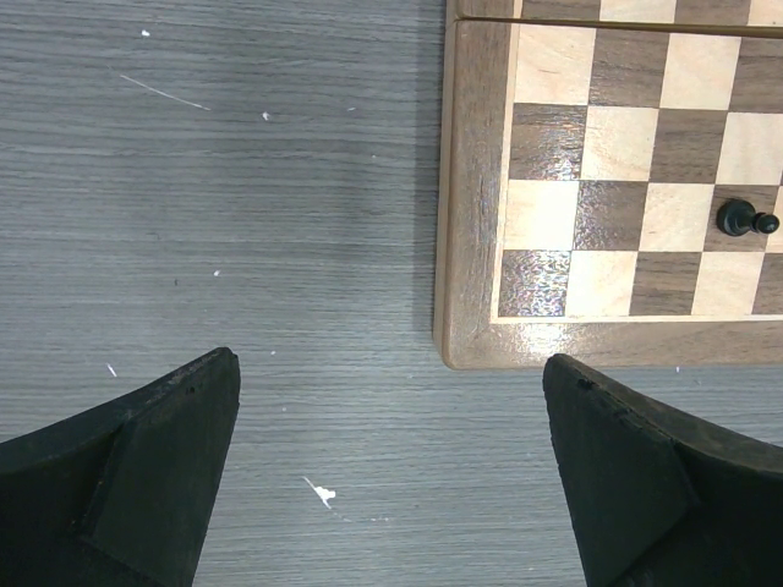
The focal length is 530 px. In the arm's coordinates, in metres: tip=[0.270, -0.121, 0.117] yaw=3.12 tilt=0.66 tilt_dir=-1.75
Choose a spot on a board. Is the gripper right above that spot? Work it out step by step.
Board: at (620, 127)
Spot straight below the gripper: (366, 286)
Offset right in the image ≈ 0.103 m
Offset up in the image ≈ 0.070 m
Image right, in the arm's axes = (cos(yaw), sin(yaw)) = (cos(3.12), sin(3.12)) = (-1.000, 0.022)
Image up, in the arm's axes = (-sin(yaw), cos(yaw)) = (-0.022, -1.000)
Move = offset right · image right + offset up · image up = 0.103 · (-1.000, 0.022) + 0.070 · (-0.022, -1.000) = (-0.105, -0.068) m
Target = tip + move = (0.270, -0.121) + (-0.105, -0.068) = (0.165, -0.189) m
Length of the move = √((-0.105)² + (-0.068)²) = 0.125 m
Lined up (within 0.02 m)? 0.125 ≥ 0.02, so no
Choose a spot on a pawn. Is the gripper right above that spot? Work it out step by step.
Pawn: at (739, 220)
Spot straight below the gripper: (366, 286)
Offset right in the image ≈ 0.159 m
Offset up in the image ≈ 0.031 m
Image right, in the arm's axes = (cos(yaw), sin(yaw)) = (cos(3.12), sin(3.12)) = (-1.000, 0.022)
Image up, in the arm's axes = (-sin(yaw), cos(yaw)) = (-0.022, -1.000)
Move = offset right · image right + offset up · image up = 0.159 · (-1.000, 0.022) + 0.031 · (-0.022, -1.000) = (-0.160, -0.028) m
Target = tip + move = (0.270, -0.121) + (-0.160, -0.028) = (0.110, -0.149) m
Length of the move = √((-0.160)² + (-0.028)²) = 0.162 m
Lined up (within 0.02 m)? 0.162 ≥ 0.02, so no
